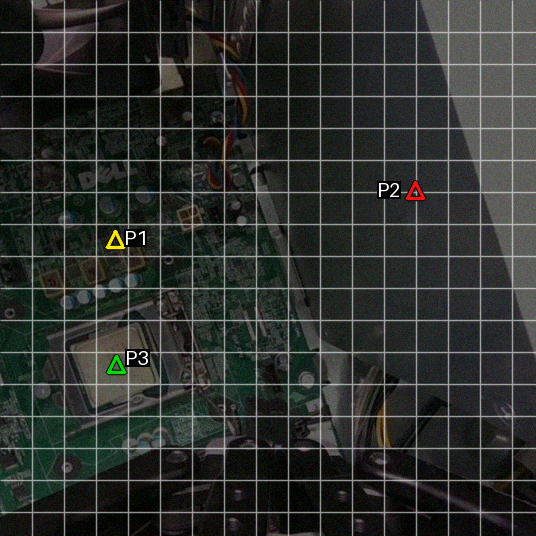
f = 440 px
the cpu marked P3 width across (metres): 0.033
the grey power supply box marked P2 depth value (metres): 0.094
